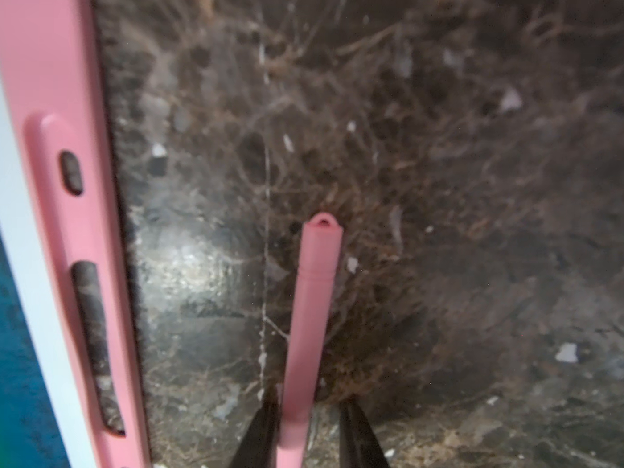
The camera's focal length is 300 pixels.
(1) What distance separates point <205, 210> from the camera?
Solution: It's about 0.069 meters away.
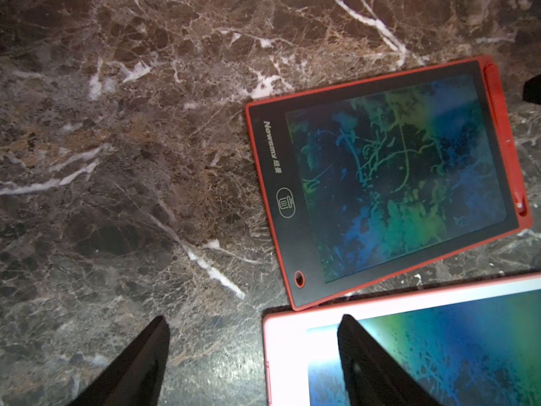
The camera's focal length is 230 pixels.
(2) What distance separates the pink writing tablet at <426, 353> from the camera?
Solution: It's about 0.186 meters away.
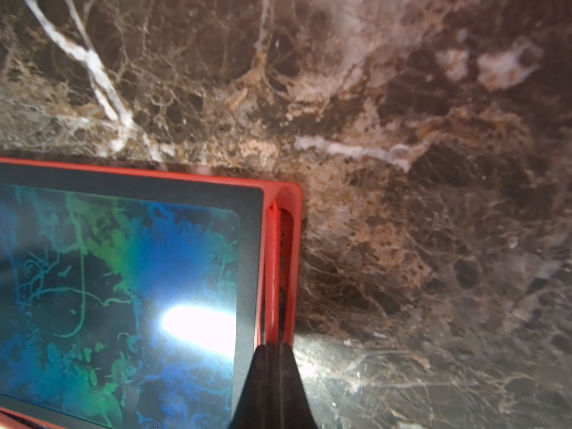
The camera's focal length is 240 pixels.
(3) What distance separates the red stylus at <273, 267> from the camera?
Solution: It's about 0.094 meters away.
